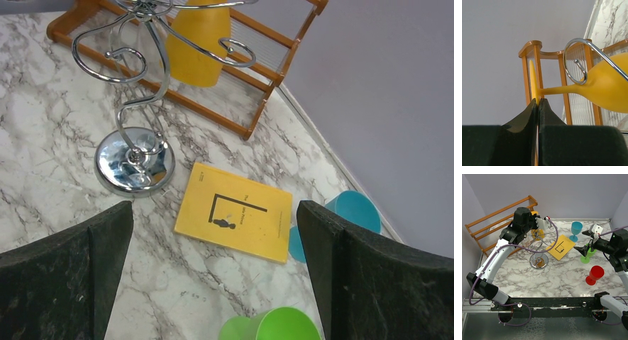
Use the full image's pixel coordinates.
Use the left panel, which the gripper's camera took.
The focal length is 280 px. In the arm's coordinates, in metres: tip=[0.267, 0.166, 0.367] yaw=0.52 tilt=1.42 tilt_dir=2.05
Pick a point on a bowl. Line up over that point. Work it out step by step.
Bowl: at (199, 42)
Going straight down, the gripper lands at: (155, 292)
Error right in the image ~ -0.003 m
Error up in the image ~ 0.242 m
Image right, in the arm's axes = (cos(yaw), sin(yaw)) = (cos(0.52), sin(0.52)) = (0.868, 0.497)
Image up, in the arm's axes = (-sin(yaw), cos(yaw)) = (-0.497, 0.868)
Move = error right * image right + error up * image up = -0.003 * (0.868, 0.497) + 0.242 * (-0.497, 0.868) = (-0.123, 0.209) m
Target = tip + move = (0.267, 0.166) + (-0.123, 0.209) = (0.144, 0.375) m
Distance to move = sqrt((-0.123)**2 + 0.209**2) = 0.243 m
Lined up before moving (within 0.02 m)? 0.243 >= 0.02, so no
